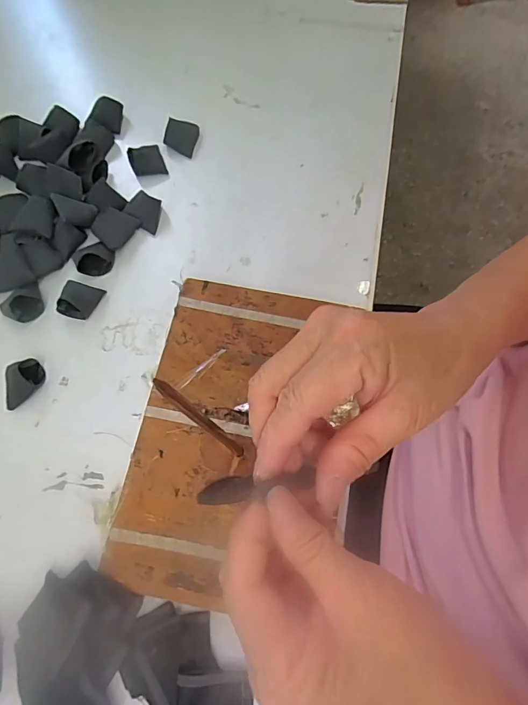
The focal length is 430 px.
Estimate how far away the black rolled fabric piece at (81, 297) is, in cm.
41.4
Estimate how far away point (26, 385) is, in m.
0.38
